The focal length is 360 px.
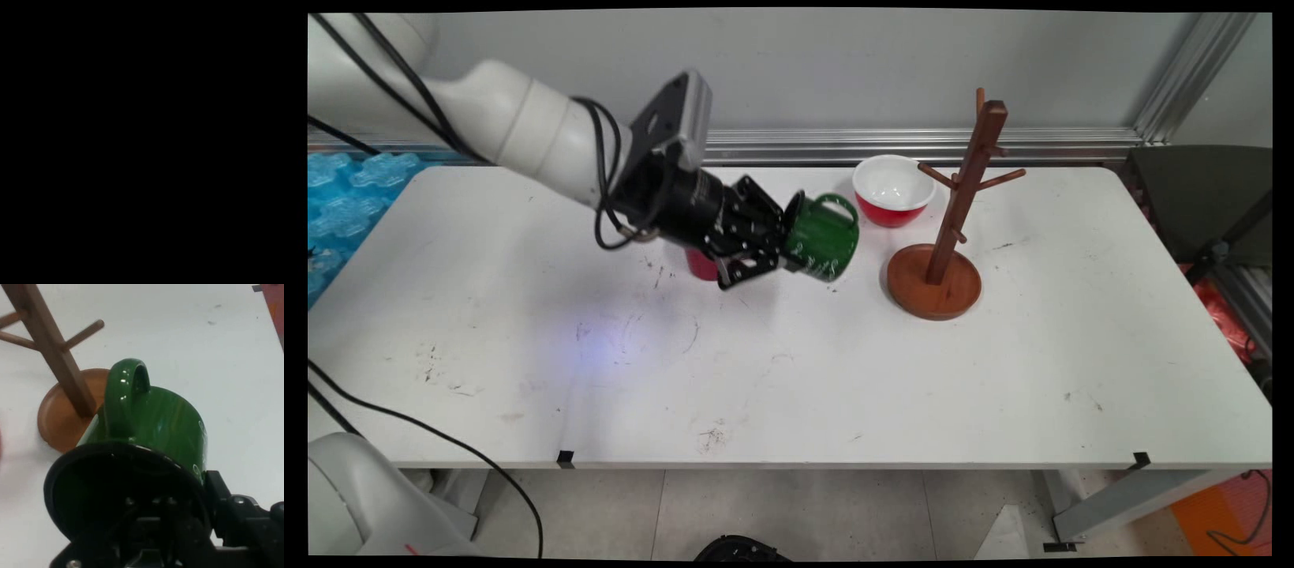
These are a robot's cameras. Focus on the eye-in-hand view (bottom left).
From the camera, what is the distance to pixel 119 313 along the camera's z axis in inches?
25.33

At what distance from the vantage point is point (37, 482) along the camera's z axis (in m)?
0.488

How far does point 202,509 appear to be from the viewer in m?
0.154

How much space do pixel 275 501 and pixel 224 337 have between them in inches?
10.82

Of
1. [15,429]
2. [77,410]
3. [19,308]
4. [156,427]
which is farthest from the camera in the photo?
[15,429]

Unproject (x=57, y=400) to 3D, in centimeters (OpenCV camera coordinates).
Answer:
(-12.6, -3.8, 53.5)

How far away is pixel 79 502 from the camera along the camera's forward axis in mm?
180

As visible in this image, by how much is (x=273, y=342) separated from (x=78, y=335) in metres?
0.314

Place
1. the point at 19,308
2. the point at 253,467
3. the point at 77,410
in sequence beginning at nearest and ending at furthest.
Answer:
the point at 19,308 → the point at 253,467 → the point at 77,410

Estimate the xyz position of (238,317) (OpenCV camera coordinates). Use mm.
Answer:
(156, -176, 586)

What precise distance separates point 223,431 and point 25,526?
0.931 feet

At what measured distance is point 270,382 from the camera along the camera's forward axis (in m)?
0.509

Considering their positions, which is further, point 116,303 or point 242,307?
point 116,303

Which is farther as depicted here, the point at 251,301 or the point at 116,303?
the point at 116,303

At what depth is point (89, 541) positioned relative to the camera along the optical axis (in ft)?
0.383

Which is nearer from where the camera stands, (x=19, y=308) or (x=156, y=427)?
(x=156, y=427)

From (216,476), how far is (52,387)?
16.88 inches

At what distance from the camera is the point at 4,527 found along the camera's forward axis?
46.1 centimetres

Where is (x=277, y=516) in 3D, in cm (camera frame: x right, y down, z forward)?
(5.1, 3.4, 13.5)

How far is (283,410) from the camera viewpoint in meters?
0.481

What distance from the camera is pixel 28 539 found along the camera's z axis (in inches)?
17.62

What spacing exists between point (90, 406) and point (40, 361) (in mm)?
178

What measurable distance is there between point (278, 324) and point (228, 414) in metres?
0.906
